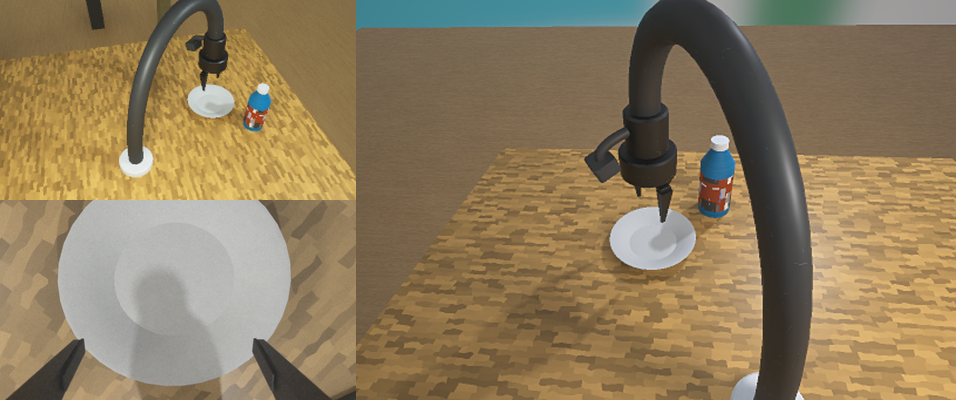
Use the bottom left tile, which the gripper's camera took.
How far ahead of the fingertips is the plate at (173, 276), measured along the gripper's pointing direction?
8.5 centimetres
